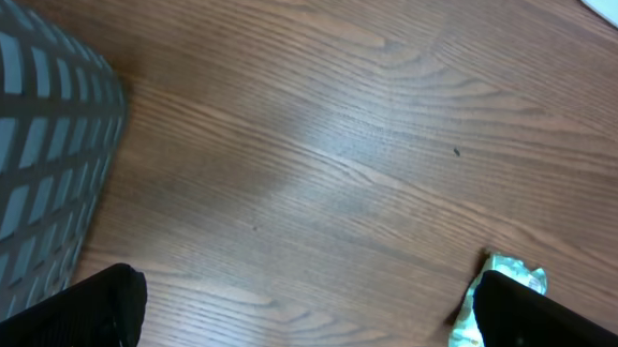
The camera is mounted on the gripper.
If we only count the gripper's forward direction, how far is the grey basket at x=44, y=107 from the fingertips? 8.7 centimetres
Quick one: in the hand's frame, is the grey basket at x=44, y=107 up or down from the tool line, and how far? Up: 2.4 centimetres
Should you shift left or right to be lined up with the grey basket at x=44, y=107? Left
